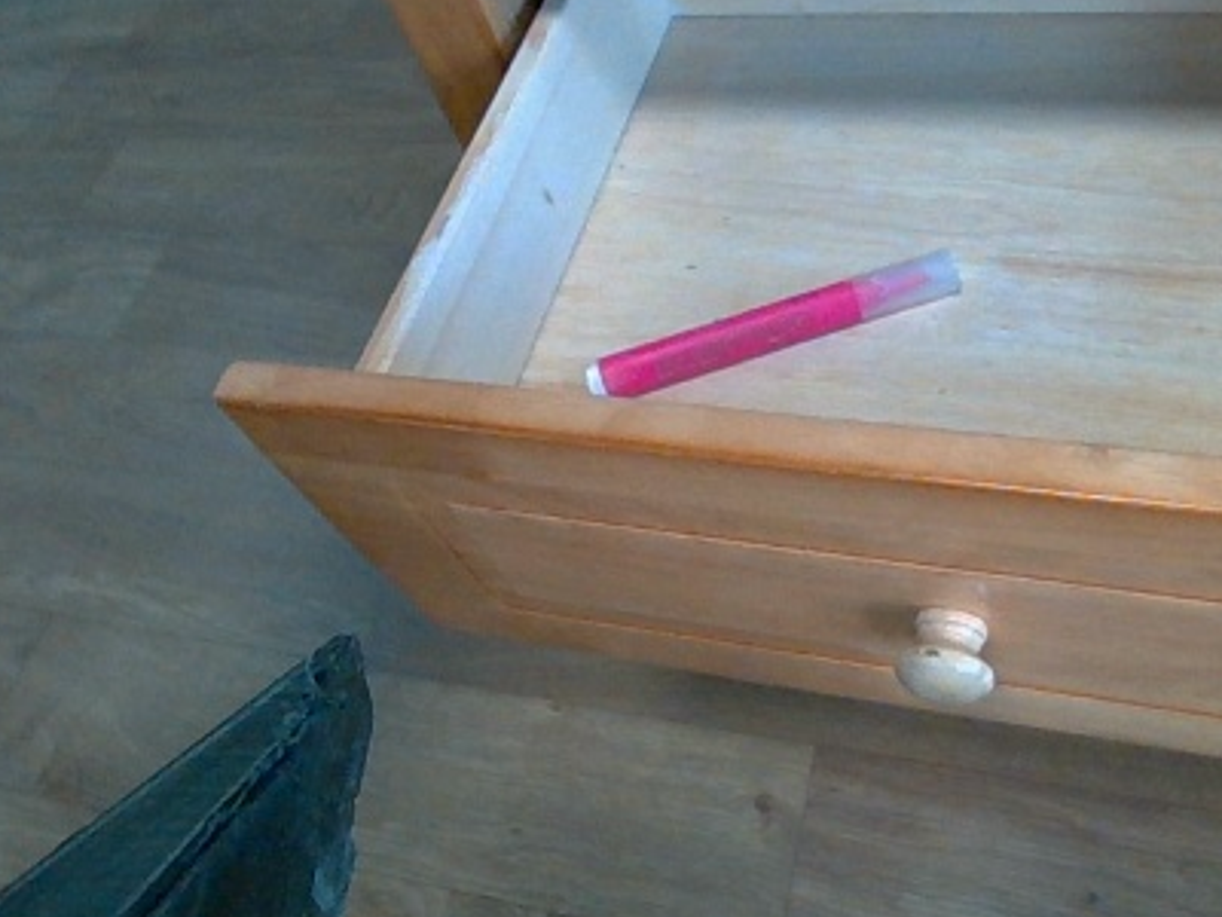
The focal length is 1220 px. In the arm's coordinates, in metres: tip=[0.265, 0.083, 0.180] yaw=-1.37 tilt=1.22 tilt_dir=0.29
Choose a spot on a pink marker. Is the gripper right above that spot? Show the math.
Pink marker: at (774, 328)
Going straight down, the gripper lands: below the picture
Gap right in the picture: about -0.046 m
Gap up in the picture: about 0.230 m
Picture right, in the arm's axes = (cos(yaw), sin(yaw)) = (cos(-1.37), sin(-1.37)) = (0.199, -0.980)
Picture up, in the arm's axes = (-sin(yaw), cos(yaw)) = (0.980, 0.199)
Move = gap right * picture right + gap up * picture up = -0.046 * (0.199, -0.980) + 0.230 * (0.980, 0.199) = (0.216, 0.091) m
Goal = tip + move = (0.265, 0.083) + (0.216, 0.091) = (0.481, 0.174) m
Length of the move = sqrt(0.216^2 + 0.091^2) = 0.234 m
Lined up (within 0.02 m)? 0.234 >= 0.02, so no
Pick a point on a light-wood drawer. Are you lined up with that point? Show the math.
Light-wood drawer: at (685, 576)
Going straight down, the gripper lands: below the picture
Gap right in the picture: about -0.066 m
Gap up in the picture: about 0.124 m
Picture right, in the arm's axes = (cos(yaw), sin(yaw)) = (cos(-1.37), sin(-1.37)) = (0.199, -0.980)
Picture up, in the arm's axes = (-sin(yaw), cos(yaw)) = (0.980, 0.199)
Move = gap right * picture right + gap up * picture up = -0.066 * (0.199, -0.980) + 0.124 * (0.980, 0.199) = (0.108, 0.089) m
Goal = tip + move = (0.265, 0.083) + (0.108, 0.089) = (0.373, 0.172) m
Length of the move = sqrt(0.108^2 + 0.089^2) = 0.140 m
Lined up (within 0.02 m)? 0.140 >= 0.02, so no
